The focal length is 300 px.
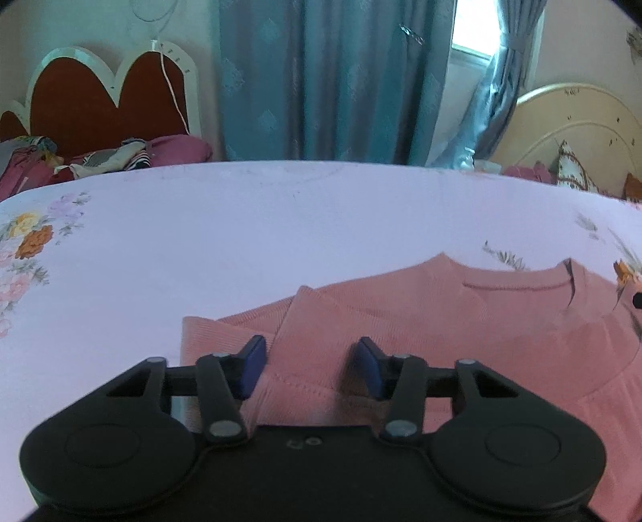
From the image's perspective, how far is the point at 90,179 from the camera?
33.8 cm

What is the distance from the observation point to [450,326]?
18.4 centimetres

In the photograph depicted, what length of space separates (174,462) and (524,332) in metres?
0.229

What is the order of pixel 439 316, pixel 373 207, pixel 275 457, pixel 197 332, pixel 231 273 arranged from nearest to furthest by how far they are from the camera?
pixel 275 457 → pixel 197 332 → pixel 439 316 → pixel 231 273 → pixel 373 207

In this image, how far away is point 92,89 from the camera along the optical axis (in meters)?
0.852

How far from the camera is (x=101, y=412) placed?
0.056 m

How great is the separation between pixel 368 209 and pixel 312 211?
0.184 ft

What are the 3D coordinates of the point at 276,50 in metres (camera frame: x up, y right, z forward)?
(0.772, -0.131, 0.827)

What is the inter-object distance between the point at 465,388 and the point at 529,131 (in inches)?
58.67

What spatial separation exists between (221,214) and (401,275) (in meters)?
0.172

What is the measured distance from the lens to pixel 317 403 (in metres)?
0.136

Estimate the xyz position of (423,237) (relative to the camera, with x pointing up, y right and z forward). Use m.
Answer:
(0.032, 0.100, 0.260)

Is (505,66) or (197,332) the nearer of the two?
(197,332)

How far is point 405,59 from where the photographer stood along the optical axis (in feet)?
2.712

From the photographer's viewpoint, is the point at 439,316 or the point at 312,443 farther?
the point at 439,316

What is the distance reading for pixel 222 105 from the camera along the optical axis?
97.2cm

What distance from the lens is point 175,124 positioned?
3.378 ft

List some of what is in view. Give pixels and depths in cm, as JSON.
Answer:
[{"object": "floral pink bedsheet", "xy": [281, 225], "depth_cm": 26.2}, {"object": "scalloped red headboard", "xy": [100, 92], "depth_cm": 87.3}]
